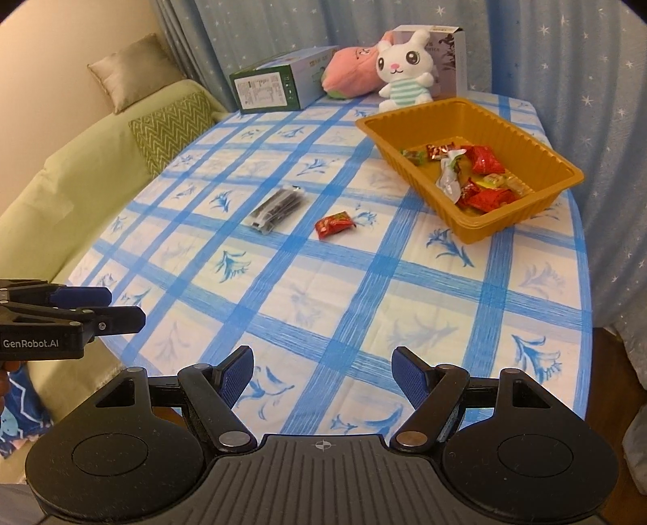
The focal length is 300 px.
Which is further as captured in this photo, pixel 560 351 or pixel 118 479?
pixel 560 351

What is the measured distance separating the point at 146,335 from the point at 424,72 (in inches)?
24.96

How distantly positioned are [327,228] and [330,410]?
0.21m

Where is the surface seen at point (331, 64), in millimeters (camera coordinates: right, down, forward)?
(24, -520, 601)

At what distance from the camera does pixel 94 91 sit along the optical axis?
1044 millimetres

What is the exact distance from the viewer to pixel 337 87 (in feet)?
1.95

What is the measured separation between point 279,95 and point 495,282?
25.72 inches

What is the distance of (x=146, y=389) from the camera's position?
0.231 ft

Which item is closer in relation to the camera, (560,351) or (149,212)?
(560,351)

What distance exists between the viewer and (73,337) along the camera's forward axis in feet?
0.41

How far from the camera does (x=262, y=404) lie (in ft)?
0.83

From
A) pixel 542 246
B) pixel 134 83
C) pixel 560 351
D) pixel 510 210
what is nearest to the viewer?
pixel 560 351

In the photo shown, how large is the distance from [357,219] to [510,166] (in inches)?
10.04

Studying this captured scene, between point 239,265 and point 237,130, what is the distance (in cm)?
46.3

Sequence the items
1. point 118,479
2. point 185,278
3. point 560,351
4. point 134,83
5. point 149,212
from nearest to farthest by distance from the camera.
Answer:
point 118,479, point 560,351, point 185,278, point 149,212, point 134,83

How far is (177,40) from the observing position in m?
1.15

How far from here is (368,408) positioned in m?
0.23

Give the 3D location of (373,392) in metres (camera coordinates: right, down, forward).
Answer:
(0.043, 0.095, 0.240)

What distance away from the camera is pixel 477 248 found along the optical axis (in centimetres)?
30.9

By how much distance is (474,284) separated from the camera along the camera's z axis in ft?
0.93

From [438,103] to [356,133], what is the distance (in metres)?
0.17

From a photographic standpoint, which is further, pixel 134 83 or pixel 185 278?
pixel 134 83

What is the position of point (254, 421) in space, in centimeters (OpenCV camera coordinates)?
(-6.0, 12.6, 24.4)
